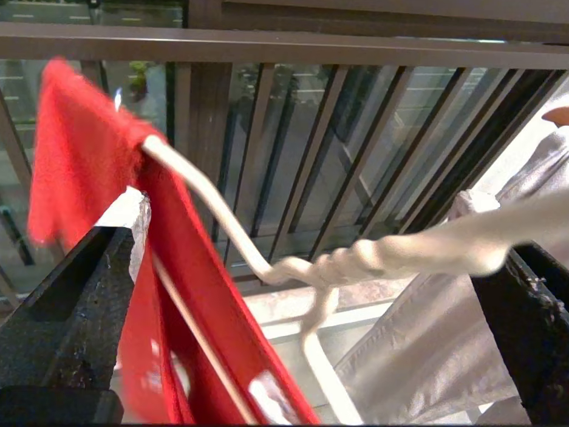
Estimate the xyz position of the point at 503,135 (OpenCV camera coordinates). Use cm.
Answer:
(53.4, -19.1, 96.9)

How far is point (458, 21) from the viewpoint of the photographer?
2.114 ft

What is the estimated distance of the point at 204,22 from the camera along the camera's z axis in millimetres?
544

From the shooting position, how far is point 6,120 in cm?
54.6

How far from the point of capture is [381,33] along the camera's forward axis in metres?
0.622

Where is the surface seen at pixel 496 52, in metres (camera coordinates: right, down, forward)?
(0.348, -0.264, 0.652)

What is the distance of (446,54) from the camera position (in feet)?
2.082

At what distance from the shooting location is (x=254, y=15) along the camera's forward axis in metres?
0.555

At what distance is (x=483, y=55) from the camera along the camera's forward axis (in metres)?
0.648

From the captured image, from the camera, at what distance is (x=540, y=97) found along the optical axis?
882 millimetres

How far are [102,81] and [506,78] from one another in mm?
776

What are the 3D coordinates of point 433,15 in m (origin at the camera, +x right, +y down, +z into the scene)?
(0.235, -0.312, 0.624)

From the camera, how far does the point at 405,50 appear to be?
1.992ft
